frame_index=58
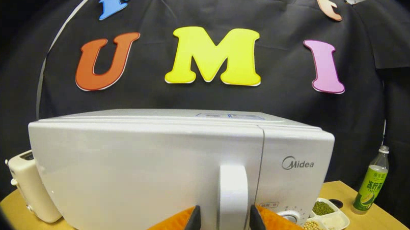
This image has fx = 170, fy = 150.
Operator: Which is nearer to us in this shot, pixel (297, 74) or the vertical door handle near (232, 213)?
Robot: The vertical door handle near (232, 213).
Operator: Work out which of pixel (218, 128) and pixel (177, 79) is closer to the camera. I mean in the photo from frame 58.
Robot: Pixel (218, 128).
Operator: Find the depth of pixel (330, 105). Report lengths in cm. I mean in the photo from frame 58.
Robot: 49.1 centimeters.
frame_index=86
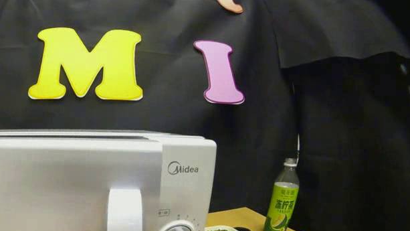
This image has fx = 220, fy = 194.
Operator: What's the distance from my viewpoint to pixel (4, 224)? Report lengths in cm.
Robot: 8.0 centimeters.
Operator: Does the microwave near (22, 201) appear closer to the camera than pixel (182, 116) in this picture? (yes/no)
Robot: Yes.
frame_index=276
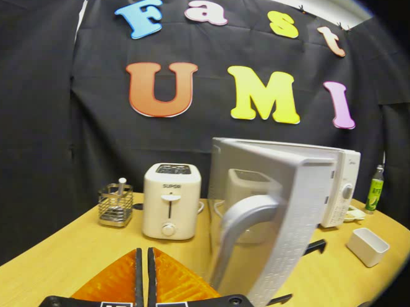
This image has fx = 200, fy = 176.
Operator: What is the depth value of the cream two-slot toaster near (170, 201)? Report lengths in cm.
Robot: 36.5 centimeters.
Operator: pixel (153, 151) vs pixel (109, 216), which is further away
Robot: Pixel (153, 151).
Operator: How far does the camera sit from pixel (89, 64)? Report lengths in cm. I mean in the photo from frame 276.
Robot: 70.8 centimeters.
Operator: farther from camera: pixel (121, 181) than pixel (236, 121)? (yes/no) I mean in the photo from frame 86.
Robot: No.
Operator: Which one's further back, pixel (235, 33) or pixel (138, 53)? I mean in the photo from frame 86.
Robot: Pixel (235, 33).
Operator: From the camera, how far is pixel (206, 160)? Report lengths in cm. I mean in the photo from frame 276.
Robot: 80.8 centimeters.
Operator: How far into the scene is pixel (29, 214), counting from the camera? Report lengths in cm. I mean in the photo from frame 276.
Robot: 47.3 centimeters.
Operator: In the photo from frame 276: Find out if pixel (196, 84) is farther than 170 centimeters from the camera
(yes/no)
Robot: No.
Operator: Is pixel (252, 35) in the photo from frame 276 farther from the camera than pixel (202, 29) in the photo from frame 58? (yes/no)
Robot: Yes.
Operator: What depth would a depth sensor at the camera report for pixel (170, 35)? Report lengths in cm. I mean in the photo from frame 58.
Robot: 54.8 centimeters.
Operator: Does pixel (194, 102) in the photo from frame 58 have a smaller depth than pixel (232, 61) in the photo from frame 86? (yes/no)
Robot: Yes.
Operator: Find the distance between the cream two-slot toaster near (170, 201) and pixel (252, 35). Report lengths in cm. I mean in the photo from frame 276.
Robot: 96.4 centimeters.
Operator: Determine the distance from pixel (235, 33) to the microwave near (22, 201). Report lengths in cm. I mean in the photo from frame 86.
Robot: 93.1 centimeters.
